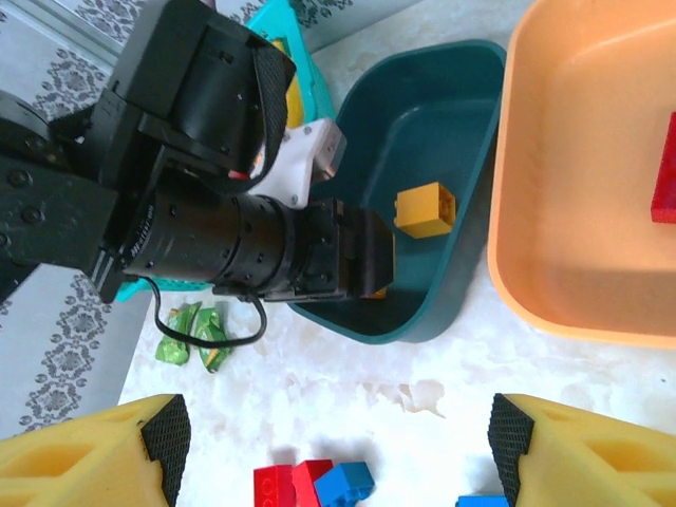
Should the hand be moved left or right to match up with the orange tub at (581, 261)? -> The orange tub at (581, 261)? right.
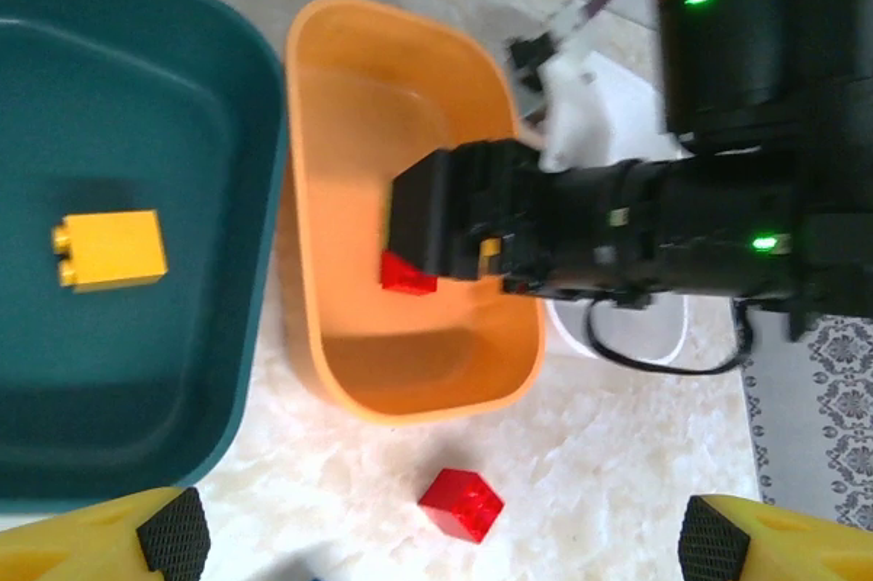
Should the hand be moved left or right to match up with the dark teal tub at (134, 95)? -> The dark teal tub at (134, 95)? left.
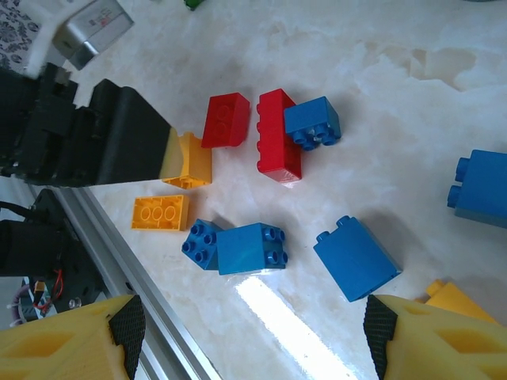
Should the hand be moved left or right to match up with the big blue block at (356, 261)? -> The big blue block at (356, 261)? right.
